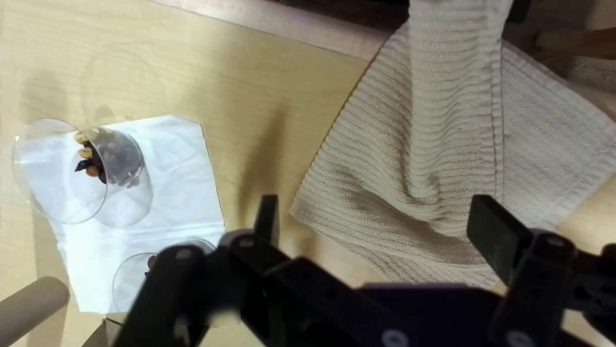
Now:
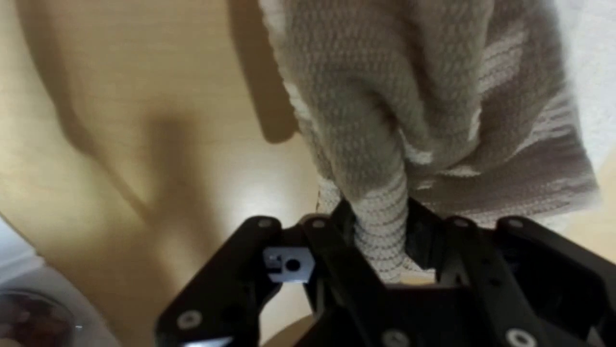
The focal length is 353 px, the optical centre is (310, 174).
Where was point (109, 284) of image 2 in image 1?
hidden
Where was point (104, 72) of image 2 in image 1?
[300, 153]
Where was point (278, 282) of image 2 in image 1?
on the gripper
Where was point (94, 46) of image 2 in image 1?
[300, 142]
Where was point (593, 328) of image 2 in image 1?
on the gripper
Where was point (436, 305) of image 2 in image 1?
on the gripper
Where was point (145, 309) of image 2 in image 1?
hidden
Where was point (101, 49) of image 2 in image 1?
[303, 143]
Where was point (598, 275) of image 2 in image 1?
on the gripper
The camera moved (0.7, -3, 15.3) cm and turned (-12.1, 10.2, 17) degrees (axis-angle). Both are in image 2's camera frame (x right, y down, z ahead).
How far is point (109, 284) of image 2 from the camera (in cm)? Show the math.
In image 1: hidden, so can't triangulate
Estimated depth ≈ 19.8 cm
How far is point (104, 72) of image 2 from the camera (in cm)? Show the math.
In image 1: (300, 153)
Lens distortion: small
Corrected for the turn = (300, 153) rotated by (12.1, -10.2, -17) degrees = (218, 89)
Shift in x = 218 − 104 = 114 px
Pixels from centre = 218 − 310 = -92 px
Depth = (focal length × move right − pixels from centre × move ahead) / shift = (353 × 0.7 − (-92) × 15.3) / 114 = (247.1 − (-1407.6)) / 114 = 1654.7 / 114 = 14.5 cm
